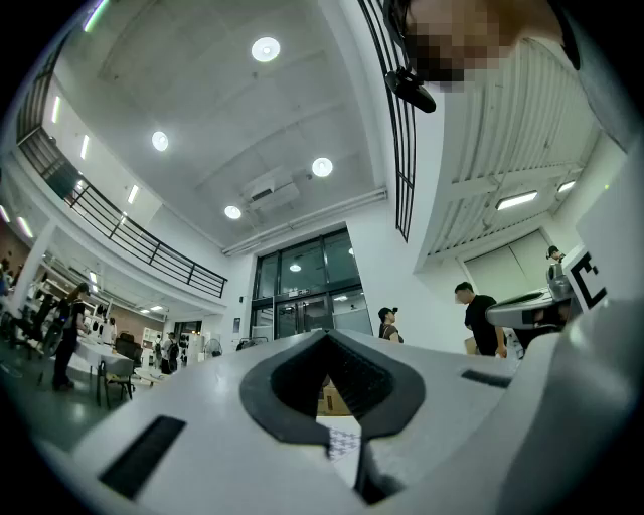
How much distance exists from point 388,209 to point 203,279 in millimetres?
6265

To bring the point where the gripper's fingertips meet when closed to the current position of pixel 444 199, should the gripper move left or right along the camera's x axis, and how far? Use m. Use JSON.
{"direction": "right", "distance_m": 1.527}

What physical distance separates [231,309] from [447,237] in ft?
20.691

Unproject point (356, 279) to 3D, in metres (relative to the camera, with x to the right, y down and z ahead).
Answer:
(0.870, 0.664, 3.962)

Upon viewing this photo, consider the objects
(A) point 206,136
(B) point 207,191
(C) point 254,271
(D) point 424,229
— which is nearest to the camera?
(D) point 424,229

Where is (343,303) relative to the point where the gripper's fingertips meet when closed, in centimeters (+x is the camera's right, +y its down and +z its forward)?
(50.6, 123.2, 374.0)

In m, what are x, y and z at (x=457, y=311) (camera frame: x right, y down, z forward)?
(2.828, 1.216, 2.506)

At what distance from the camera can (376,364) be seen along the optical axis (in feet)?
0.196

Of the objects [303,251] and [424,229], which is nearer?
[424,229]

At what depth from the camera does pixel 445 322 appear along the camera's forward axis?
2514mm

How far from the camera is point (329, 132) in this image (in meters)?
3.205

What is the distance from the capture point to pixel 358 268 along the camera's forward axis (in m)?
3.859

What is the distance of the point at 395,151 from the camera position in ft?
7.284

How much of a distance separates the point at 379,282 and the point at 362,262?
695 mm

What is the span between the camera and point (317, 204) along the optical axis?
496.0 centimetres

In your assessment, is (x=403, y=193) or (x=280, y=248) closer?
(x=403, y=193)

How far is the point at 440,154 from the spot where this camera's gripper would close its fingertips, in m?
1.812

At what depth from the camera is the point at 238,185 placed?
155.27 inches

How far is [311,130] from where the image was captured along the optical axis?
3.130 meters

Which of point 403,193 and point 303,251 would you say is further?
point 303,251

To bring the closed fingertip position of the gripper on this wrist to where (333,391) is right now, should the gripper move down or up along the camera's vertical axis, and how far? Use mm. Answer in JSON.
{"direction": "down", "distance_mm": 2370}

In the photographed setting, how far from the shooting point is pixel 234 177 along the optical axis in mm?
3733

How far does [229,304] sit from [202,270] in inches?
57.14

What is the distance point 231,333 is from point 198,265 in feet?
7.819

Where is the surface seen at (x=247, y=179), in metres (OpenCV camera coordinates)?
(-2.220, -2.162, 3.869)

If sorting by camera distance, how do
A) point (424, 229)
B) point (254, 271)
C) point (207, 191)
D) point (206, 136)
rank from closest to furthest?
point (424, 229)
point (206, 136)
point (207, 191)
point (254, 271)

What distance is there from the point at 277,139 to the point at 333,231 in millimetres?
3212
